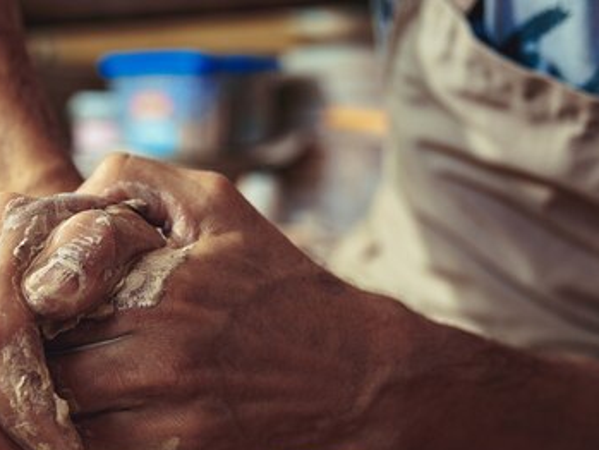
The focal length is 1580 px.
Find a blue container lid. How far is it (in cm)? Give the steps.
Location: (157, 62)
Opposite edges: (98, 66), (217, 60)
Apparent size = sqrt((217 - 98)^2 + (66 - 60)^2) = 119 px
Actual size ≈ 12.6 cm
Depth = focal length * actual size / apparent size = 1580 * 12.6 / 119 = 167.3 cm
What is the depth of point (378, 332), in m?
0.650
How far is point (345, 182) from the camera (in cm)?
174.5
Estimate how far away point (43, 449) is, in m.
0.579
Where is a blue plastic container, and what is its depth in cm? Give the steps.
Location: (189, 100)
Opposite edges: (117, 97), (270, 105)
Apparent size = sqrt((270 - 117)^2 + (105 - 97)^2) = 153 px
Actual size ≈ 16.4 cm
Depth = focal length * actual size / apparent size = 1580 * 16.4 / 153 = 169.4 cm
